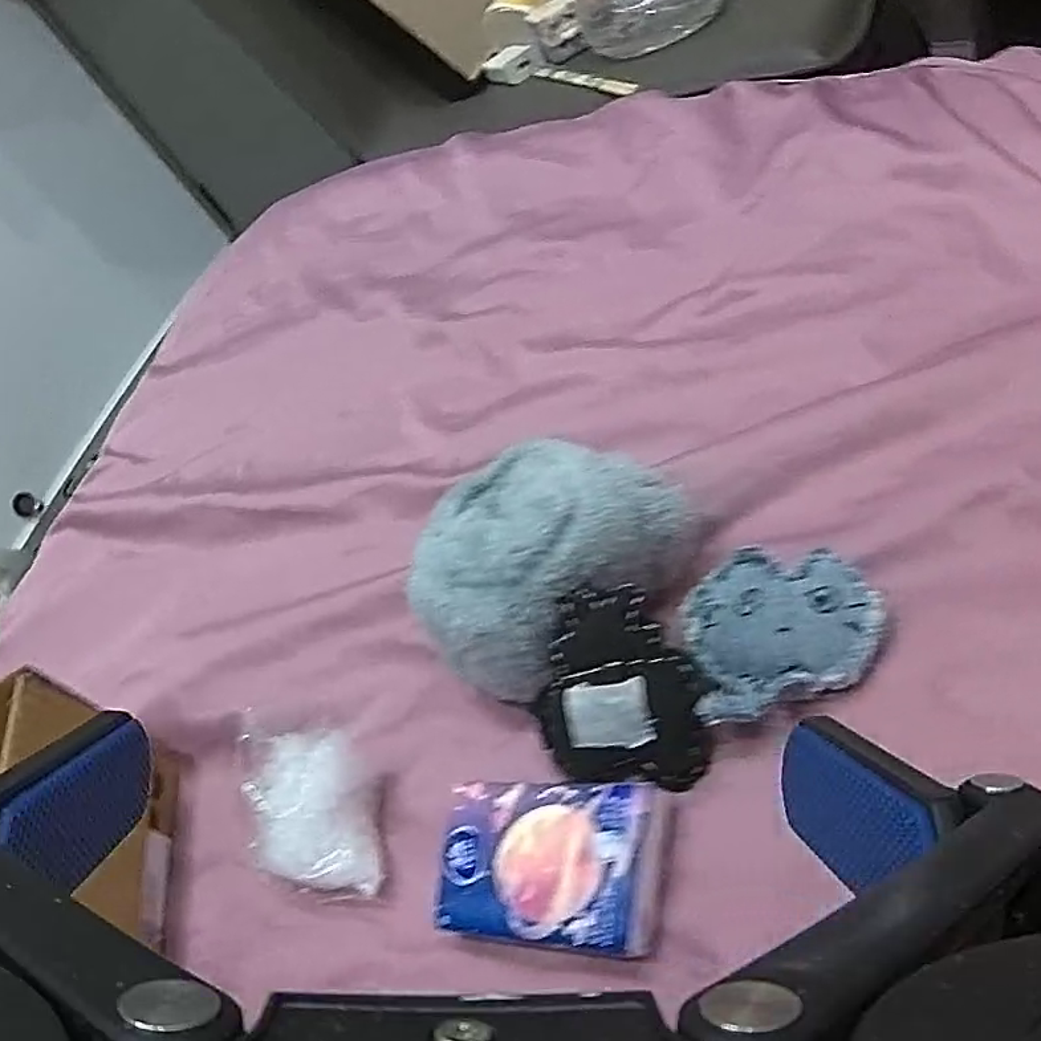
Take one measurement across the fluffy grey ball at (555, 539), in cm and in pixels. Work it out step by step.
Actual size ~ 9.3 cm
Edge pixels: (434, 640), (642, 467)
Size in the image = sqrt((642 - 434)**2 + (640 - 467)**2) = 271 px
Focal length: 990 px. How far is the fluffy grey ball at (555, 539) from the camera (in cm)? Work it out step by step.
Distance = focal length * actual size / size in the image = 990 * 9.3 / 271 = 34.0 cm
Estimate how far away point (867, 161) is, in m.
0.420
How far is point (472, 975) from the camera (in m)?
0.300
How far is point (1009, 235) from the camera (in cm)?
36.1
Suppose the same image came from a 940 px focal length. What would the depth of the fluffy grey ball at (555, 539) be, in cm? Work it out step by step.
Distance = focal length * actual size / size in the image = 940 * 9.3 / 271 = 32.3 cm
